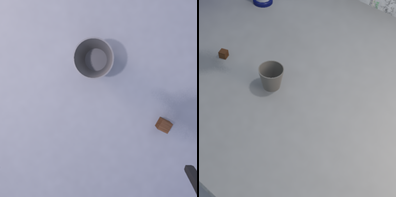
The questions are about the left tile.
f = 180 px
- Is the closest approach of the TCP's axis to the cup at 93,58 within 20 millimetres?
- No
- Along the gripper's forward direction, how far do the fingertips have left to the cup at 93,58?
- 360 millimetres
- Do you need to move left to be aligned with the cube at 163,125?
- No
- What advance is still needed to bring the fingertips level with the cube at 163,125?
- 273 millimetres
